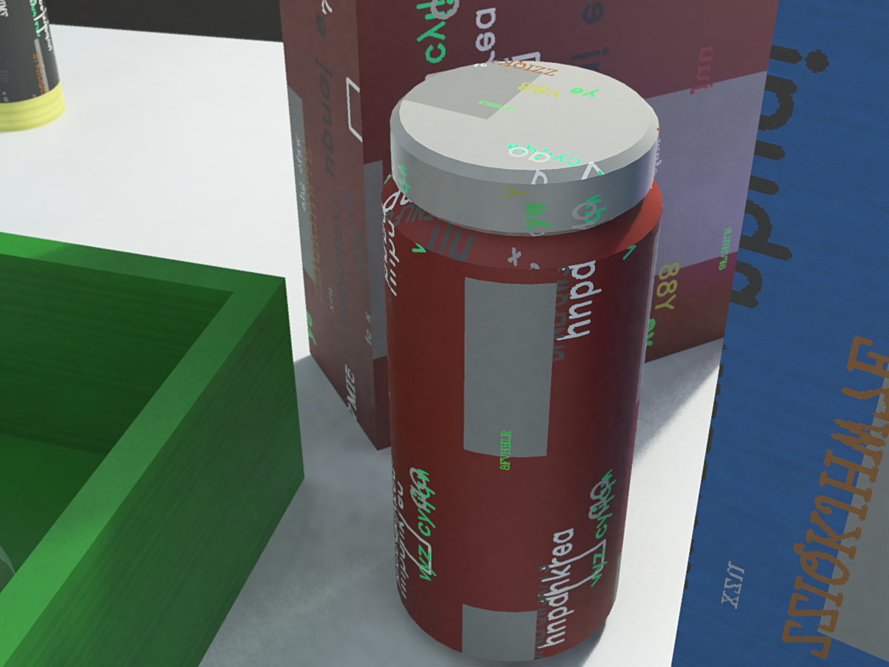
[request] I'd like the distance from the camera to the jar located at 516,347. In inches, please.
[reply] 10.0 inches.
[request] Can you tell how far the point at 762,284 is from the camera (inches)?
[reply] 8.4 inches.
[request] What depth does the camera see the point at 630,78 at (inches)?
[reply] 13.9 inches.
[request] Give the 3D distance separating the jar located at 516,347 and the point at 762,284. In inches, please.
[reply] 2.3 inches.
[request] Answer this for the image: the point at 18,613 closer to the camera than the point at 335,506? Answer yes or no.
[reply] Yes.
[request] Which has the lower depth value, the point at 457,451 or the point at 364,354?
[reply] The point at 457,451.
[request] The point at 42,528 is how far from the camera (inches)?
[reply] 14.1 inches.
